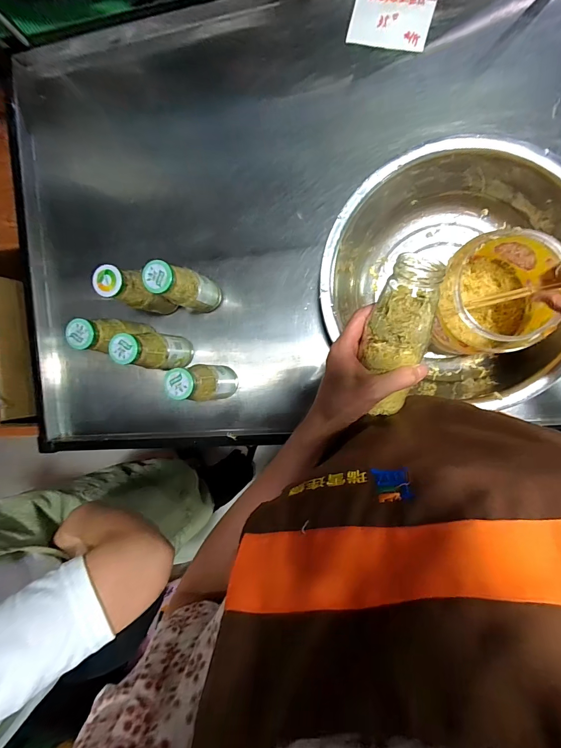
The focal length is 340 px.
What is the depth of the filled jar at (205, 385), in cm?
60.5
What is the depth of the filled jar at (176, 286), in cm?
59.3
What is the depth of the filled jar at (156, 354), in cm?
61.0
